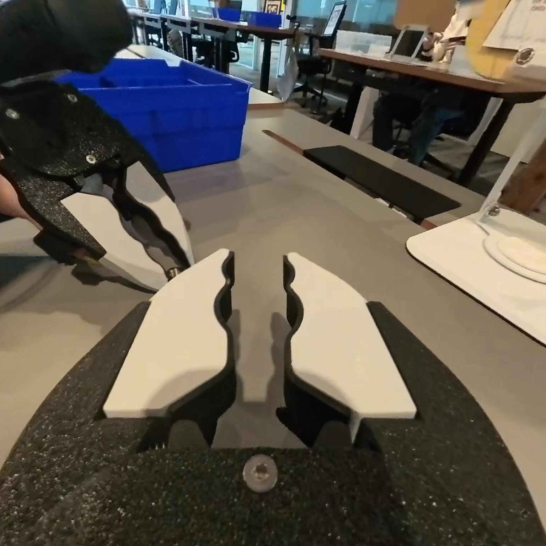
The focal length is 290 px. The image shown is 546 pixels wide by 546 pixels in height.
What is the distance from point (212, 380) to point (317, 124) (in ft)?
2.344

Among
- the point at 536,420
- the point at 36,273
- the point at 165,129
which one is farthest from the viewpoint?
the point at 165,129

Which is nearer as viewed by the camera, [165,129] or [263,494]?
[263,494]

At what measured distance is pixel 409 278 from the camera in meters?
0.279

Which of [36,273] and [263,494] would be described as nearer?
[263,494]

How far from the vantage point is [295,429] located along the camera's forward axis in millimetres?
162

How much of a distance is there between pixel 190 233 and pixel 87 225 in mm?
117

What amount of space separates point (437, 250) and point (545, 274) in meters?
0.098

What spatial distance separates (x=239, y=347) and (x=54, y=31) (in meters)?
0.186

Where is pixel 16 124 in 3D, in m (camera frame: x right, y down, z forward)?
(-0.148, -0.085, 0.159)

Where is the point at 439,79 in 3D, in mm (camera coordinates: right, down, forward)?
(768, -901, 1384)

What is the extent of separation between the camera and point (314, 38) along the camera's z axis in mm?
3729

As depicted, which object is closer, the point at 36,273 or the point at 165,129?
the point at 36,273

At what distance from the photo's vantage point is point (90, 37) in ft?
0.403

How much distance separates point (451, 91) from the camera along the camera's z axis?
142.5cm

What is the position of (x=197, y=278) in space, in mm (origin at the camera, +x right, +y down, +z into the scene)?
(-28, 2, 103)

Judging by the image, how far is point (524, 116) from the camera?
9.753ft

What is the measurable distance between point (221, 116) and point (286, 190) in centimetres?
13.2

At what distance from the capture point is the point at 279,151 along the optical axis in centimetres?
50.7

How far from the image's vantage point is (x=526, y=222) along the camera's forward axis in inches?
15.22

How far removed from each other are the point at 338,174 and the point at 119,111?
318mm

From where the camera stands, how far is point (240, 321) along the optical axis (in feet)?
0.705

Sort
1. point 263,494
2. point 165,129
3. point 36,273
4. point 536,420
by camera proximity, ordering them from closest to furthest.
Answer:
point 263,494 < point 536,420 < point 36,273 < point 165,129
